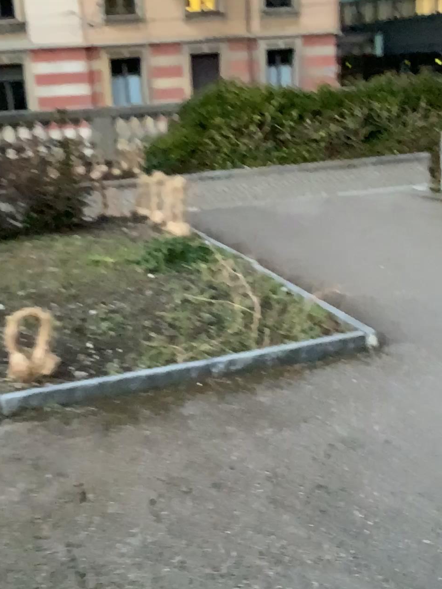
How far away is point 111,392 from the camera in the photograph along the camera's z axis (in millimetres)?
3417

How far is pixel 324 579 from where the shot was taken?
6.97 feet

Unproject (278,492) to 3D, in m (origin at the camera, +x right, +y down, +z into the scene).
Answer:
(0.20, 0.69, 2.57)

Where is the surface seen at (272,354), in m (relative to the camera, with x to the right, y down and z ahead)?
(0.24, 0.28, 3.49)

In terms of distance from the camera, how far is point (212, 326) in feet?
13.3

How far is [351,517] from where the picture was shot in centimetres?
241

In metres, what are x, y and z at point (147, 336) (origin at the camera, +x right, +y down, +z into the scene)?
(-0.40, 0.23, 3.96)

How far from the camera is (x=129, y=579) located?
7.12 feet

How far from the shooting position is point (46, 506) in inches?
101

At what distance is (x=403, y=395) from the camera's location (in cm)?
323

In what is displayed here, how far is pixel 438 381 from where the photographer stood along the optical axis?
3.34 metres

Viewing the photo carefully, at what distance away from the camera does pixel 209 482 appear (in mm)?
2659

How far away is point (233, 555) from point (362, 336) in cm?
166
